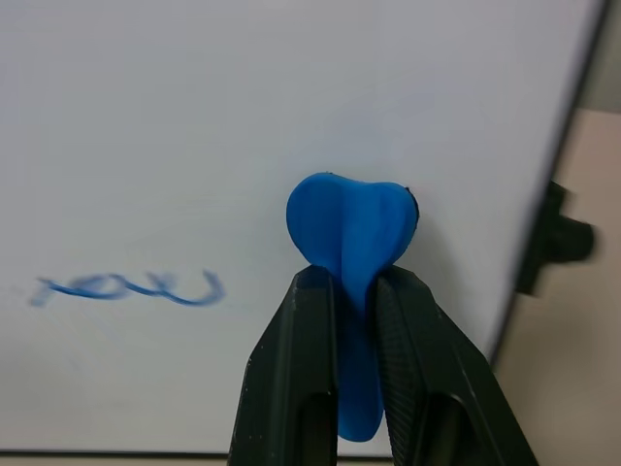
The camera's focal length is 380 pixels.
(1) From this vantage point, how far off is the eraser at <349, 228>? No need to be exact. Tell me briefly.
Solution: Relative to the camera, the eraser at <349, 228> sits at a depth of 0.09 metres.
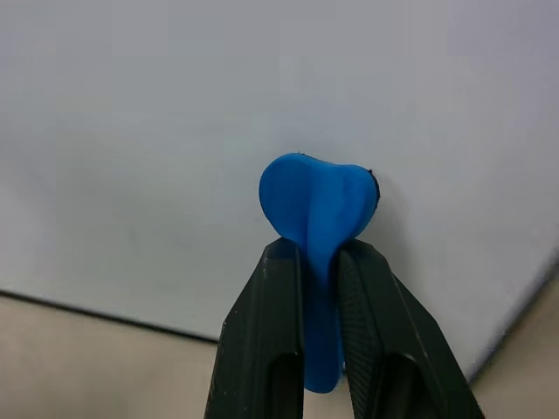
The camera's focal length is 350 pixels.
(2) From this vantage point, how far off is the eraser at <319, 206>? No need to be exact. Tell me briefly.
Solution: Relative to the camera, the eraser at <319, 206> sits at a depth of 0.09 metres.
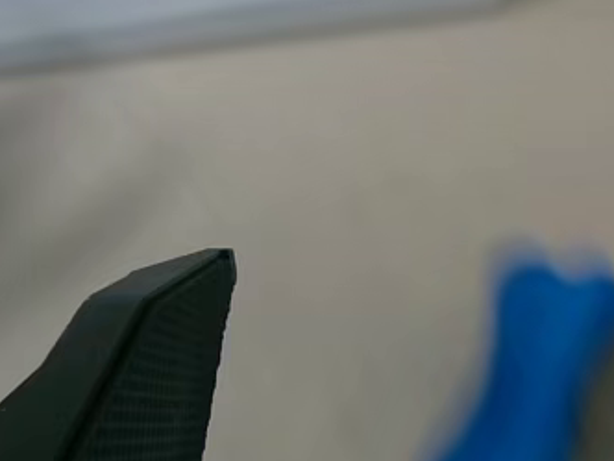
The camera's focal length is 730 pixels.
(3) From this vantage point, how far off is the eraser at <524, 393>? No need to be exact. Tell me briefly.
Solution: Relative to the camera, the eraser at <524, 393> sits at a depth of 0.16 metres.
